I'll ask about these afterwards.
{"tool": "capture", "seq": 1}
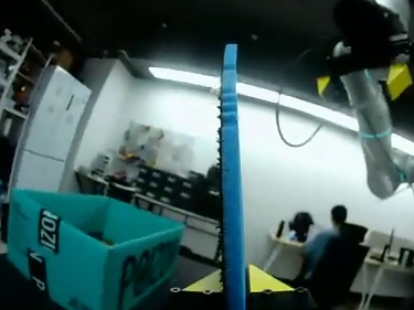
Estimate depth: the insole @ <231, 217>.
about 0.08 meters
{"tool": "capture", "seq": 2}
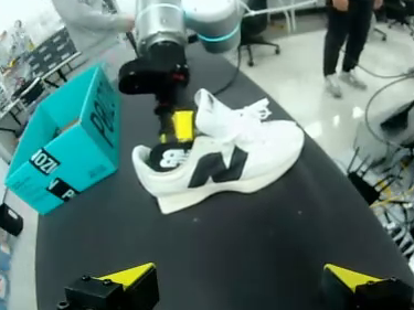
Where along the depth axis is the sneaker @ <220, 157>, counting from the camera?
about 0.35 meters
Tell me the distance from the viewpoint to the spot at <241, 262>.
about 0.31 meters
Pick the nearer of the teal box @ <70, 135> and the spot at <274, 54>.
the teal box @ <70, 135>
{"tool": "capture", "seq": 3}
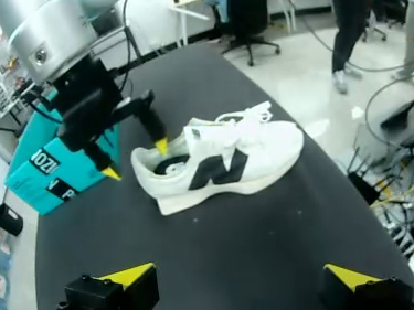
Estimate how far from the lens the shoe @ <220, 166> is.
about 0.35 meters
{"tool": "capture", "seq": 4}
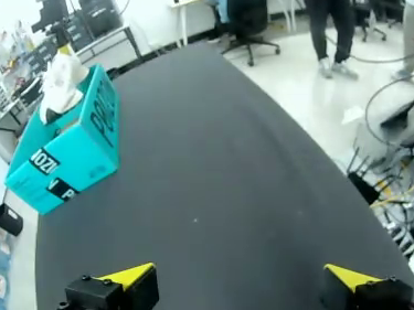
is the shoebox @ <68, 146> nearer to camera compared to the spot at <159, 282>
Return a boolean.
false
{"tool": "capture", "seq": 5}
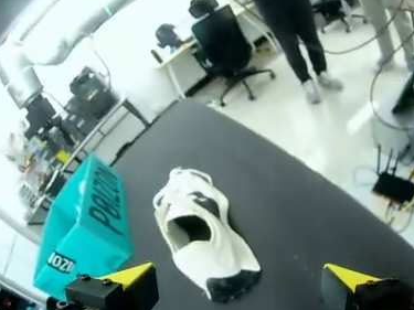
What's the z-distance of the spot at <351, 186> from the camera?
about 0.94 meters
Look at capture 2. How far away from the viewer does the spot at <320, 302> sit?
about 0.24 meters
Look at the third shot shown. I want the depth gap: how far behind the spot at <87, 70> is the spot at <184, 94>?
about 0.43 meters
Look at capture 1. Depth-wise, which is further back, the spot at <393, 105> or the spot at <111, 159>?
the spot at <111, 159>
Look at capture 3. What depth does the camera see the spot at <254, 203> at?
about 0.37 meters
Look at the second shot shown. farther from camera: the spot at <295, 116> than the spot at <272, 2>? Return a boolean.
false
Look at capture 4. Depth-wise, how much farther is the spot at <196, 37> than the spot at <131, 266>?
about 2.64 meters
